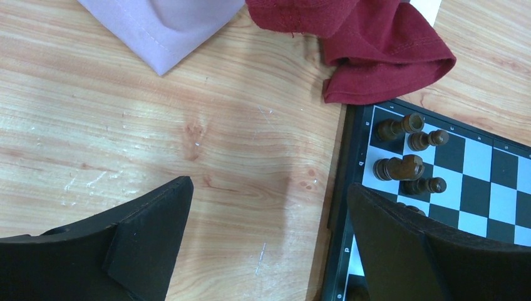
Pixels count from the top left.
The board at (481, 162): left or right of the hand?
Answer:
right
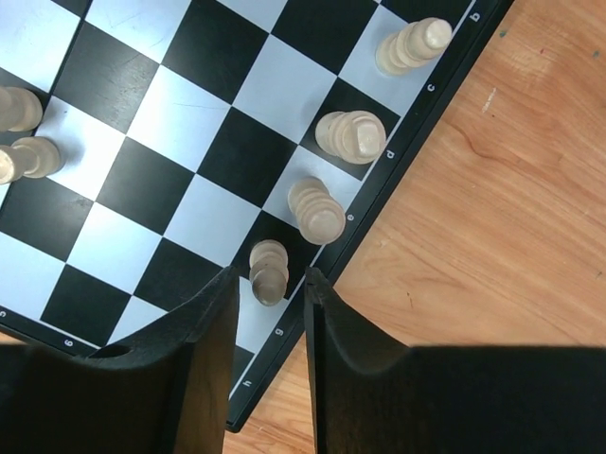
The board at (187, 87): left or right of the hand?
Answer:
left
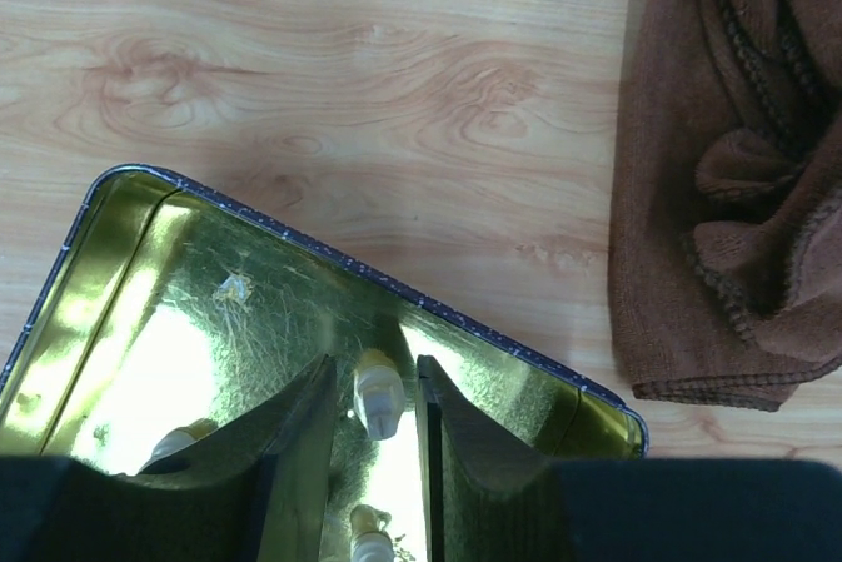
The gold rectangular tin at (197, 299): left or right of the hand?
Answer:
left
